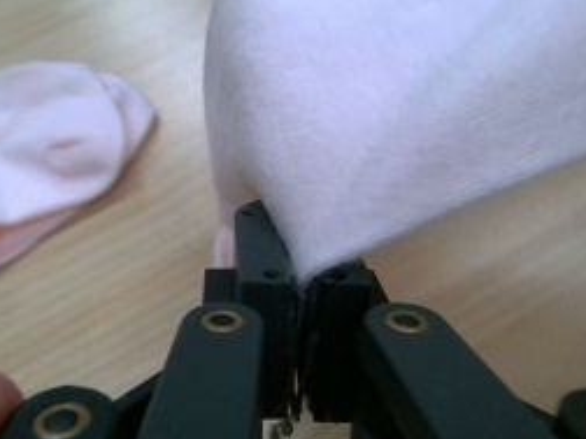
In terms of distance to the camera, which is greater: the surface at (x=273, y=351) or the surface at (x=429, y=96)? The surface at (x=429, y=96), it's more distant.
When you look at this photo, can you tell me which of the two, the surface at (x=273, y=40) or the surface at (x=310, y=324), is positioned farther away from the camera that took it? That's the surface at (x=273, y=40).
Quick one: depth of the surface at (x=333, y=77)? 11.1 cm, roughly.
Along the viewing direction, how far away is the surface at (x=249, y=87)? Its depth is about 11.4 cm.
How far from the camera would you say the surface at (x=445, y=70) is? It's about 10.5 cm away.
